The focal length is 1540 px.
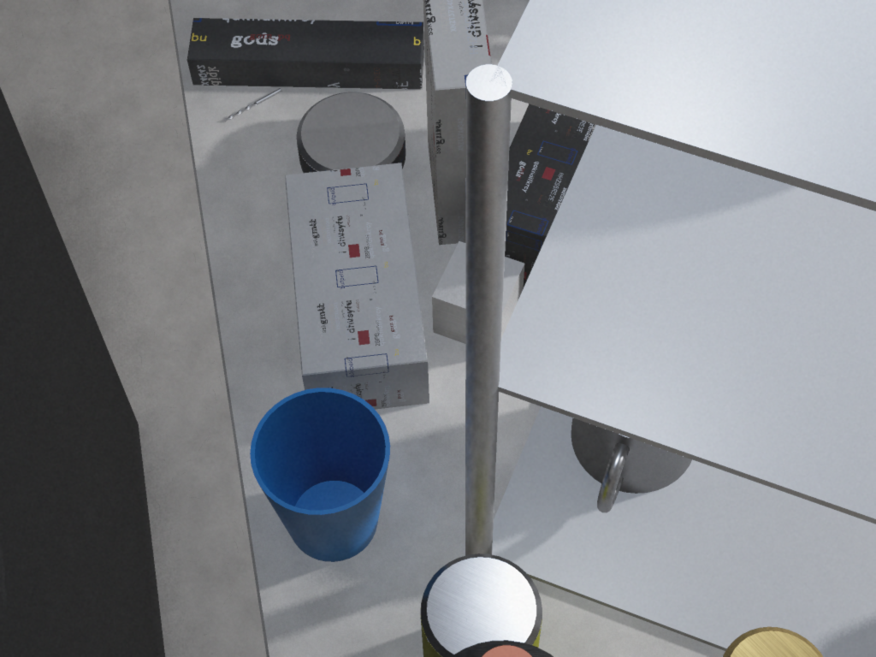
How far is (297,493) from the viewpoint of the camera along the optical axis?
1.08 metres

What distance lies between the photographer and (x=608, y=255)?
87.8cm

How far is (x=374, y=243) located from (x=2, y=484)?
35.4cm

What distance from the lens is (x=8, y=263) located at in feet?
4.59

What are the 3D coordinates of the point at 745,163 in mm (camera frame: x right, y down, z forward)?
(119, -64, 598)

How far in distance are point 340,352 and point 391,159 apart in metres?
0.19

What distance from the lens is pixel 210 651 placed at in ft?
6.58

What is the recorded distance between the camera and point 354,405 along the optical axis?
39.59 inches

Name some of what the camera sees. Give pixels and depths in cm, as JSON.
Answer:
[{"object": "box", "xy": [357, 285], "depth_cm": 110.1}, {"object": "cup", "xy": [323, 470], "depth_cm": 107.8}]

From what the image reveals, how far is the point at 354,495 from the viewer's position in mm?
1085

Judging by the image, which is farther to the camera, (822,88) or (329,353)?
(329,353)

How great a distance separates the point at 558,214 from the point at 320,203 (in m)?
0.29

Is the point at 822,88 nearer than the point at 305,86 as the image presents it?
Yes

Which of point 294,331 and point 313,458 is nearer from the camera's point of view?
point 313,458

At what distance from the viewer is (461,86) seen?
103.0cm

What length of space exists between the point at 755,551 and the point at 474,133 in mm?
524

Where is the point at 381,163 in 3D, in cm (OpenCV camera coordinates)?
(-4.3, -12.7, 119.1)

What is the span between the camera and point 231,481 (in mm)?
2125
